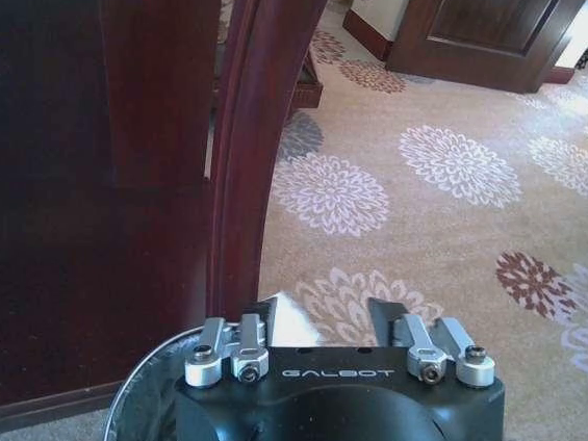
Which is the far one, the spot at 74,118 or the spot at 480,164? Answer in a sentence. Depth comparison of the spot at 74,118 and the spot at 480,164: the farther is the spot at 480,164.
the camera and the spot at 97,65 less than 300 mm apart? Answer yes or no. No
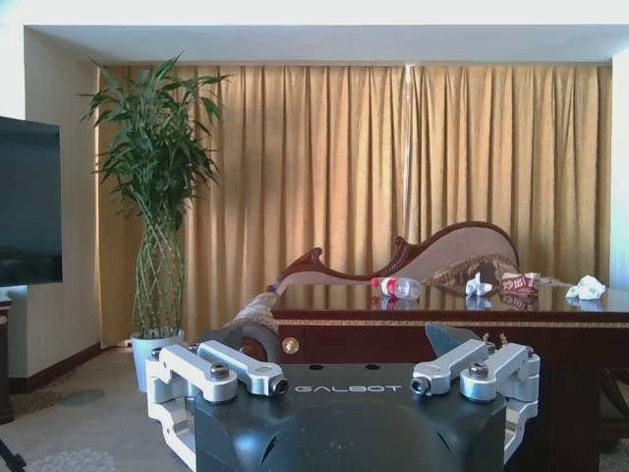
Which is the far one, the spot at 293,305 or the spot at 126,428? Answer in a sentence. Depth comparison of the spot at 293,305 and the spot at 126,428: the farther is the spot at 126,428.
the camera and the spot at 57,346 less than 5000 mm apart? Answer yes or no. Yes
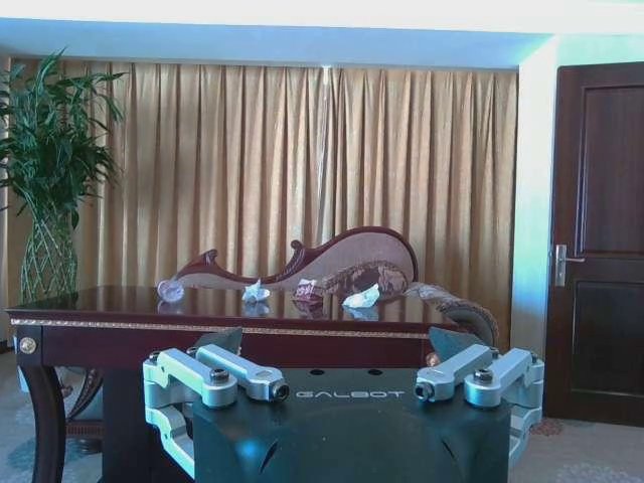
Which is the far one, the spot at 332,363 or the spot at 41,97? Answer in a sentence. Depth comparison of the spot at 332,363 and the spot at 41,97: the farther is the spot at 41,97.
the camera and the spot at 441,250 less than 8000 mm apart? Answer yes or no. Yes
